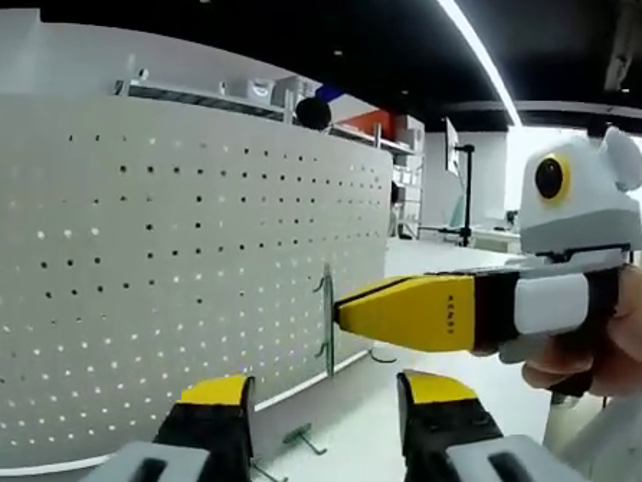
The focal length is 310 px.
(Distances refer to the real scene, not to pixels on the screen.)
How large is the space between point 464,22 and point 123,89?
8.816ft

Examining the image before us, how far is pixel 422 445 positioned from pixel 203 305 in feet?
0.905

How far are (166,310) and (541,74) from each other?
4639 mm

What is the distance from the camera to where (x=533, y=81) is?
10.069 ft

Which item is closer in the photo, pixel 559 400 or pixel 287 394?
pixel 287 394

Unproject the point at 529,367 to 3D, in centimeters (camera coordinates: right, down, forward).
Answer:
(12.7, 7.9, 14.3)

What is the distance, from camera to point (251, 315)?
0.343 meters

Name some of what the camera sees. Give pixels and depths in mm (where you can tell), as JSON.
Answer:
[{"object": "perforated mounting plate", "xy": [134, 271], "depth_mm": 237}, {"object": "hook assembly", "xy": [327, 321]}]

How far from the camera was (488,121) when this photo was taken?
14.922 feet

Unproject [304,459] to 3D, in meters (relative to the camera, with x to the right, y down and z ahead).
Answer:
(-0.019, 0.251, 0.283)

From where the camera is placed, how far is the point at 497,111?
4.398 meters

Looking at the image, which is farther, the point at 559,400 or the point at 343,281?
the point at 559,400

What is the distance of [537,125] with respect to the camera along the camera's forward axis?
4234 millimetres

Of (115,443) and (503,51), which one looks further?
(503,51)

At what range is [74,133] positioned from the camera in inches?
6.92

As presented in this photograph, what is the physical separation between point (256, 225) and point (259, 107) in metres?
2.466

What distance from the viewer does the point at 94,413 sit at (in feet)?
0.674

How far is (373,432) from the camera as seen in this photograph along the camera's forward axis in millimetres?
334
